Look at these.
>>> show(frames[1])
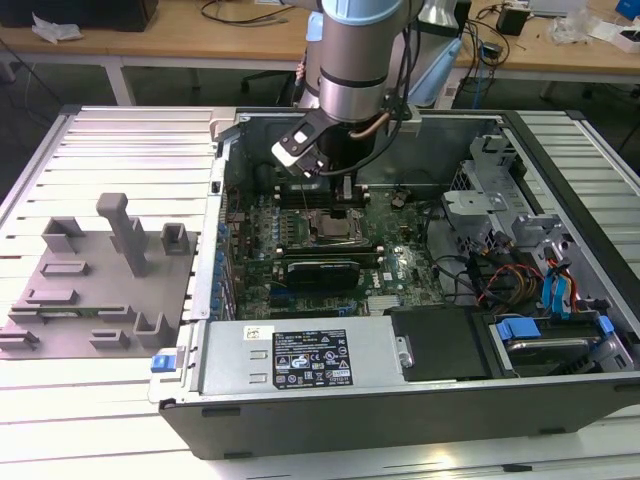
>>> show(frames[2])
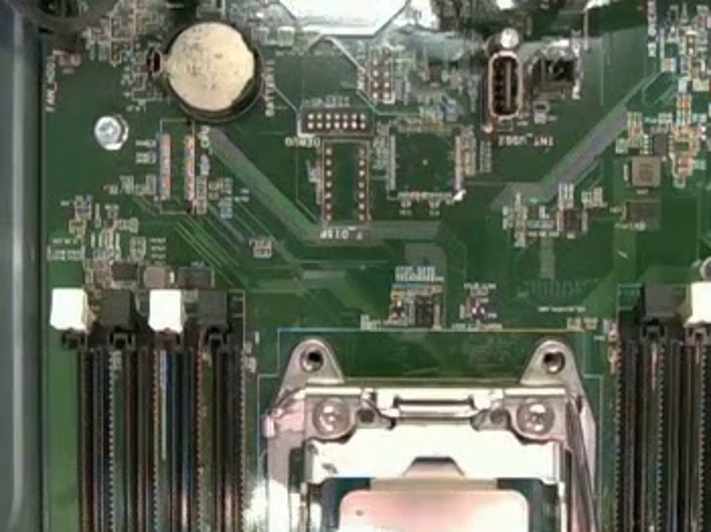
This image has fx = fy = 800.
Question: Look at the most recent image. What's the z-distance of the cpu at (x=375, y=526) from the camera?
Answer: It's roughly 180 mm from the lens.

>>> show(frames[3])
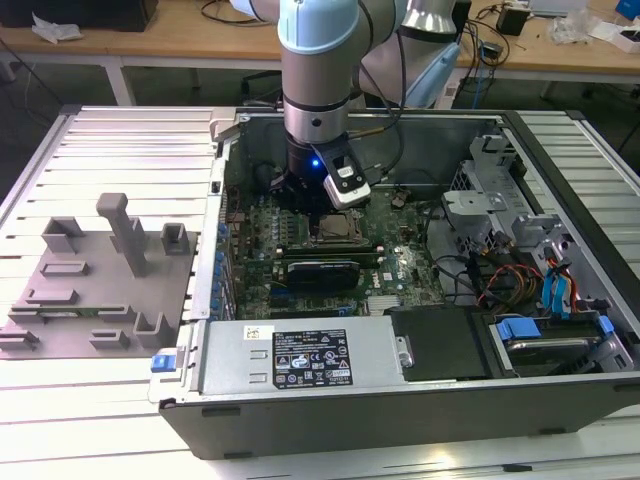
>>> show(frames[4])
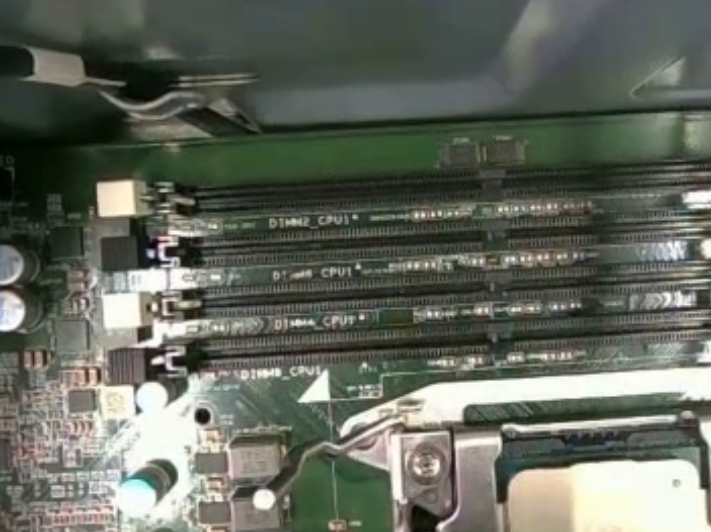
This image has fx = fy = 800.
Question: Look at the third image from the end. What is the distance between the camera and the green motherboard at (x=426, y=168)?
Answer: Approximately 188 mm.

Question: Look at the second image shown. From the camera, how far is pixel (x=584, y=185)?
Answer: Somewhere near 187 mm.

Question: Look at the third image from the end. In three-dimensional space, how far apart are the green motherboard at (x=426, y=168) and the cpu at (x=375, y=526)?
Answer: Best guess: 83 mm.

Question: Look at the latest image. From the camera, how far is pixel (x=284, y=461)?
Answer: Roughly 164 mm.

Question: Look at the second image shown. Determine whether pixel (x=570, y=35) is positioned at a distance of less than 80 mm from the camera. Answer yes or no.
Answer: No.

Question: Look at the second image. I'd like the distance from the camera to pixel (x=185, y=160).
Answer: I'd estimate 190 mm.

